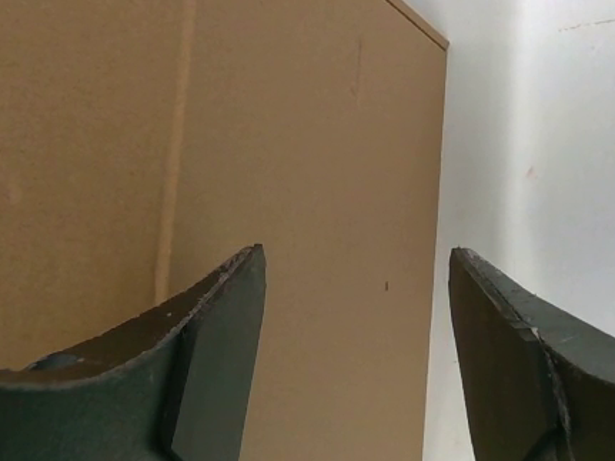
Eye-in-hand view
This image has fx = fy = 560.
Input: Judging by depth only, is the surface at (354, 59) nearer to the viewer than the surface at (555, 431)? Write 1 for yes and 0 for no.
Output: 0
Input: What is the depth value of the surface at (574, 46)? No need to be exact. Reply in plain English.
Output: The depth of the surface at (574, 46) is 25 cm.
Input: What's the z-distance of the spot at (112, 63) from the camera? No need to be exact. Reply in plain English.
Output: The z-distance from the camera to the spot at (112, 63) is 15 cm.
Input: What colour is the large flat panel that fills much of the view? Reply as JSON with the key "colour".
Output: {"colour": "brown"}
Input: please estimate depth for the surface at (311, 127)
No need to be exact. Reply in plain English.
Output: Looking through the camera, the surface at (311, 127) is about 21 cm away.
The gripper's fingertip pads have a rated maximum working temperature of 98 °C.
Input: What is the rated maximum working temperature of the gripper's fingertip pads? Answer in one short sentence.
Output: The fingertip pads are rated to a maximum of 98 °C.
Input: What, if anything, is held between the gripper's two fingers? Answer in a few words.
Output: Nothing
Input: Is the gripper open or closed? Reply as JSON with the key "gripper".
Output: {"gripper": "open"}
